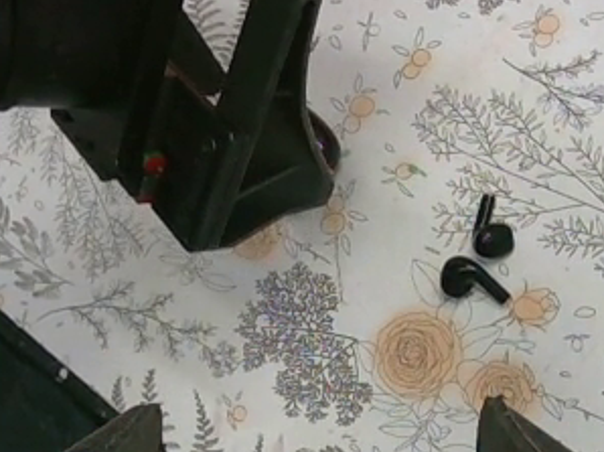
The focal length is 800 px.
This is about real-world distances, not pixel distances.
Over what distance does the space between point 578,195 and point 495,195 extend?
36 millimetres

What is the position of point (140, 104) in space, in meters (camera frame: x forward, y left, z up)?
(0.276, 0.054, 0.040)

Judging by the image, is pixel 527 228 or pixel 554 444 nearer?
pixel 554 444

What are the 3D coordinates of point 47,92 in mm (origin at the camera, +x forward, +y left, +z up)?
(262, 81, 42)

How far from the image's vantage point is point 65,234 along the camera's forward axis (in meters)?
0.456

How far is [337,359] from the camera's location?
366mm

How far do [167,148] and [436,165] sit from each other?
0.464 feet

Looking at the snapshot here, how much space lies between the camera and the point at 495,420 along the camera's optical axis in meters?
0.133

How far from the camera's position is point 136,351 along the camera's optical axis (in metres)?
0.412

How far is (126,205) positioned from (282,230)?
0.323 feet

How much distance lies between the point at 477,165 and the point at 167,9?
16.8 centimetres

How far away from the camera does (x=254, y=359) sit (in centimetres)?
38.3

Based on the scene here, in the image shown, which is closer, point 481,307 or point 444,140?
point 481,307

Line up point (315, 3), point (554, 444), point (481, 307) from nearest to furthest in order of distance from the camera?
point (554, 444)
point (315, 3)
point (481, 307)

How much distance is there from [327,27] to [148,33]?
7.01 inches

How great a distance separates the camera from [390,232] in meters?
0.376

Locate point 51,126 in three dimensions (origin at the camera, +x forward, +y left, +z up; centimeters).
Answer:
(48.5, 14.8, 5.8)

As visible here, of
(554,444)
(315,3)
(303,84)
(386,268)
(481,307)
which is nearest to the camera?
(554,444)

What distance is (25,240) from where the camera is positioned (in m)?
0.467

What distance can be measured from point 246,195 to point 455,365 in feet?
0.397

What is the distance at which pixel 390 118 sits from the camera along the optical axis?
15.54 inches

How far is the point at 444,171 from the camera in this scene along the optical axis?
37.4 cm

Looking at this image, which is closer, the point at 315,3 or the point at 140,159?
the point at 315,3
